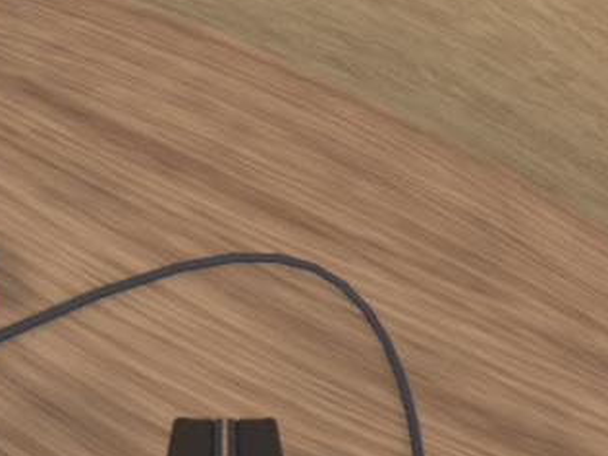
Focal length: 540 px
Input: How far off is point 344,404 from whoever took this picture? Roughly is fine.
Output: approx. 0.20m
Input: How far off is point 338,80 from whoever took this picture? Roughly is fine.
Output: approx. 0.61m
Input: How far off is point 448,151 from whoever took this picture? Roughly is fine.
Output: approx. 0.42m
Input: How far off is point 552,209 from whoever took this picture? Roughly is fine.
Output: approx. 0.42m
